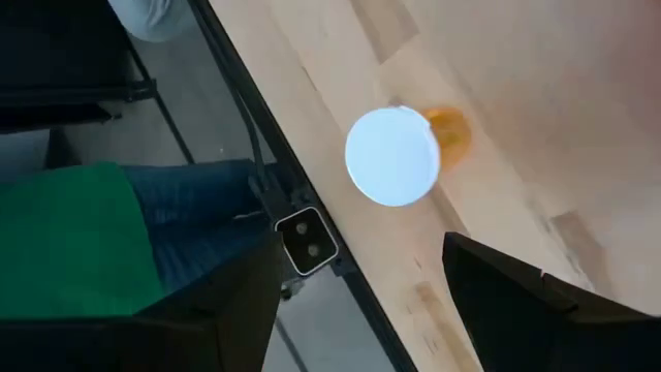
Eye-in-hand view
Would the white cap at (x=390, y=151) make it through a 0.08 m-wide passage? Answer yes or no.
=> yes
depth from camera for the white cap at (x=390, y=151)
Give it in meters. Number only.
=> 0.150
